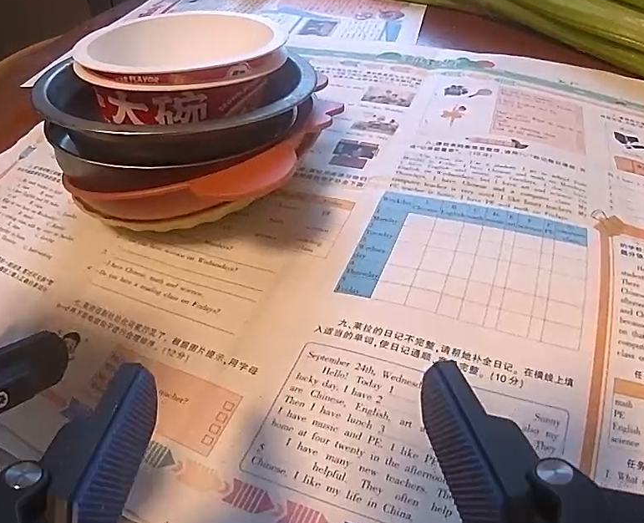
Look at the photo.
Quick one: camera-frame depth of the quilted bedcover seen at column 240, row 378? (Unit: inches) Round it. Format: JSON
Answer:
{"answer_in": null}
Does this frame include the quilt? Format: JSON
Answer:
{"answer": false}
